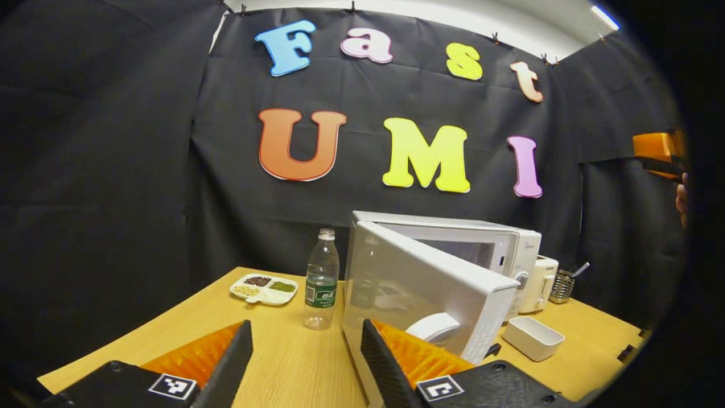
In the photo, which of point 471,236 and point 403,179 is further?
point 403,179

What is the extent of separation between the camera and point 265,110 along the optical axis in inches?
32.07

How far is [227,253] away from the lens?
779 mm

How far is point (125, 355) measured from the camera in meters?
0.176

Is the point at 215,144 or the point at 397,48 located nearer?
the point at 215,144

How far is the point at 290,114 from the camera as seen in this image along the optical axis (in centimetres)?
83.0

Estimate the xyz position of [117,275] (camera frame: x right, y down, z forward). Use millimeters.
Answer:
(-666, 228, 440)

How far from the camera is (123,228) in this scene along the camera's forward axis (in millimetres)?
476

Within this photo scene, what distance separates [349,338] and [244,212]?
0.594 meters

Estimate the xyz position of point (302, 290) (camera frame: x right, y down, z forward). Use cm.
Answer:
(-14.7, 25.3, 61.6)

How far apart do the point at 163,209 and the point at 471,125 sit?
116.9cm

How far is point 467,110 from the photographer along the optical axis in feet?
3.103

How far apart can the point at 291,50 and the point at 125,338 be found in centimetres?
114.7

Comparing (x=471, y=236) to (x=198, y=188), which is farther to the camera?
(x=198, y=188)

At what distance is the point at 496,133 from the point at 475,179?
10.13 inches

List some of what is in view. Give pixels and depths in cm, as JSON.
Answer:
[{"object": "microwave door", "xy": [422, 292], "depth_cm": 18.6}, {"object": "counter", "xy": [286, 401], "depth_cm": 21.2}]

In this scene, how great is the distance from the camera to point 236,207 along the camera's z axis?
77.2cm

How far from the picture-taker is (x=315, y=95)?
0.860 m
